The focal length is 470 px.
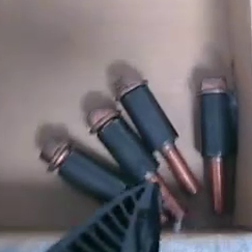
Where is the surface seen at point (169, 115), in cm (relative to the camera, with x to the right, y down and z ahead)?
(2.5, -0.6, 27.1)

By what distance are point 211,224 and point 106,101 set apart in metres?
0.092

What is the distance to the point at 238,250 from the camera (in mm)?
256

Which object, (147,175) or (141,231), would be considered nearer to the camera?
(141,231)

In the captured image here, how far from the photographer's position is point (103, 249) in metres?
0.103

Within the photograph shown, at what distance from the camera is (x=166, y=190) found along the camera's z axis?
0.835 feet

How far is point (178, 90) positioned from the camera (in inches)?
10.77

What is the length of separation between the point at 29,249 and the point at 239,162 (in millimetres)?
121

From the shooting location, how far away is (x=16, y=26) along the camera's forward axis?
0.938ft

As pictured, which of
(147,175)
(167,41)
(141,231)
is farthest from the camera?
(167,41)

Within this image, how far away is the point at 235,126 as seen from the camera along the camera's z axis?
0.831ft

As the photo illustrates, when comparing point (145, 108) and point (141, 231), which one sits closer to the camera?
point (141, 231)

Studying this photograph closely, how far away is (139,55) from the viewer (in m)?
0.279

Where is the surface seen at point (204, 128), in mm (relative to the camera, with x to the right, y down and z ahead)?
(43, 2, 255)

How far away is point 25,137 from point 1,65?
4.5 cm

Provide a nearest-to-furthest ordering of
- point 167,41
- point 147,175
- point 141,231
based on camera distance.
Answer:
point 141,231 < point 147,175 < point 167,41

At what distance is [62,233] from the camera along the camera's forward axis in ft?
0.734

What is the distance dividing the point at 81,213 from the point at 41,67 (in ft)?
0.283

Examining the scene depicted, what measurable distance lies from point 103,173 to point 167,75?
0.229 ft

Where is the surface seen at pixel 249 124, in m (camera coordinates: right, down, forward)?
(0.062, 0.000, 0.230)

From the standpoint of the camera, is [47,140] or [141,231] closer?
[141,231]

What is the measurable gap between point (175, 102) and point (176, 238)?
87 millimetres

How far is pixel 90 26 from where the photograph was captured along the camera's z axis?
0.284 meters
